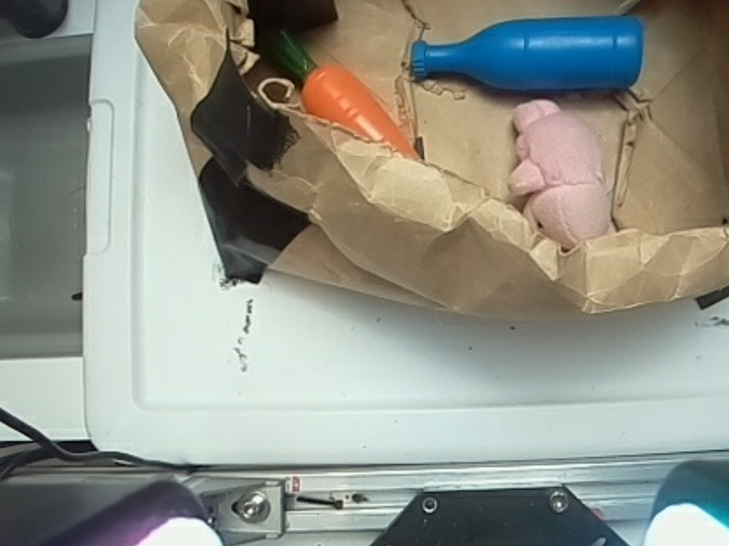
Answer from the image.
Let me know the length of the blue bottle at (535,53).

~0.114m.

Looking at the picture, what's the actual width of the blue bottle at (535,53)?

~0.035m.

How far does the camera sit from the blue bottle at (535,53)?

~0.276m.

